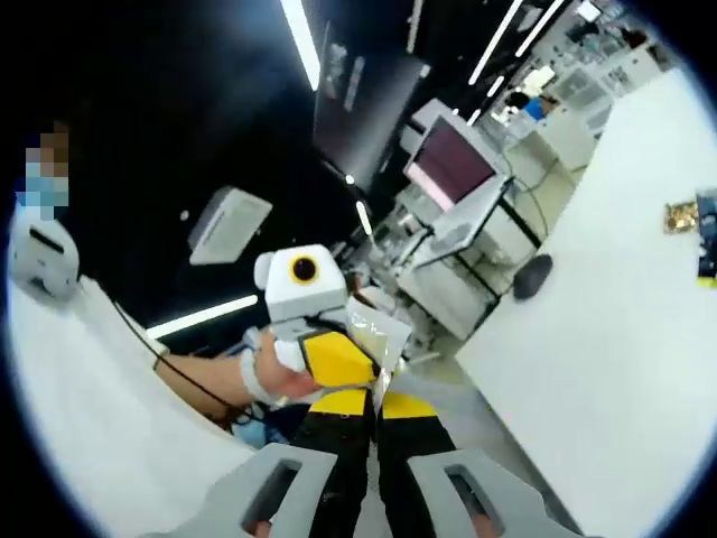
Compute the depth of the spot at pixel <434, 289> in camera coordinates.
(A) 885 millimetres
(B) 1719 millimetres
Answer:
B
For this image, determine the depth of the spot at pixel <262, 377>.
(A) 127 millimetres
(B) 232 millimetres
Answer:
B
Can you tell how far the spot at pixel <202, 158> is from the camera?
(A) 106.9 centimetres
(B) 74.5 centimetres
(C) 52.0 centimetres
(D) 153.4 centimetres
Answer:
D
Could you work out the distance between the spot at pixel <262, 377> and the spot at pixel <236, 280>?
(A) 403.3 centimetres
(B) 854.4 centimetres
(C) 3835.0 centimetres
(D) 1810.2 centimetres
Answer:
A
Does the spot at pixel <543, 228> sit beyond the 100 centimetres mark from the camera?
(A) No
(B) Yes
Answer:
B
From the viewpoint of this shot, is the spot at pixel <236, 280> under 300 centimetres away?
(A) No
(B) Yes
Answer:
A
